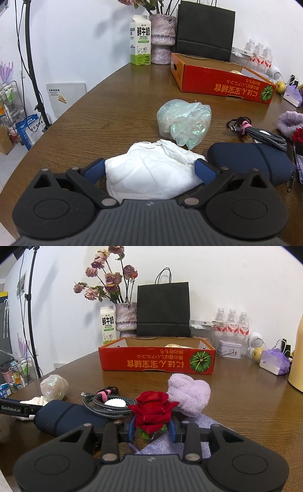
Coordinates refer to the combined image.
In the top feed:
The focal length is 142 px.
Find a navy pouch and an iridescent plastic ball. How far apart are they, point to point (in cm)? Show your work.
Navy pouch: pixel (250, 161), depth ≈ 12.7 cm
Iridescent plastic ball: pixel (184, 123), depth ≈ 15.6 cm
Gap in the image plane ≈ 8.5 cm
Depth gap = 15.6 - 12.7 = 2.9 cm
Straight-line distance = √(gap in the image plane² + depth gap²) = √(8.5² + 2.9²) = 9.0 cm
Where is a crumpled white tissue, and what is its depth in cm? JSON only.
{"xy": [151, 170], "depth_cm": 13.1}
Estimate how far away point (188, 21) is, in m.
0.47
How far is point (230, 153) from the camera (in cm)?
14.0
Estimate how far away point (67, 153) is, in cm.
16.7
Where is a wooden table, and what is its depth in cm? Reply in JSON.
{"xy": [106, 113], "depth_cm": 25.1}
